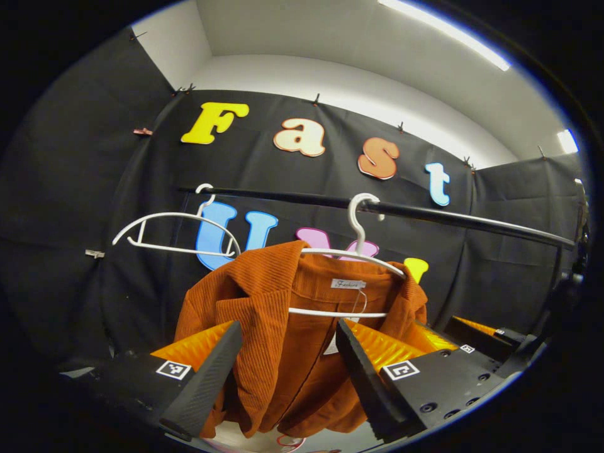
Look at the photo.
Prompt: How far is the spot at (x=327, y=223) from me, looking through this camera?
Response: 0.783 metres

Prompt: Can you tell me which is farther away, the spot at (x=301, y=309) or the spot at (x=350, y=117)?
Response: The spot at (x=350, y=117)

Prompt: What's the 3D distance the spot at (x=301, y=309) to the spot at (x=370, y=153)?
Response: 0.855 metres

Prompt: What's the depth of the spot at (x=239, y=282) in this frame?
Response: 0.199 metres

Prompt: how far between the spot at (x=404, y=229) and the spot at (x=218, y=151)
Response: 0.894 metres

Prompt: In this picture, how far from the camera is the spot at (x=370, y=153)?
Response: 0.847 metres

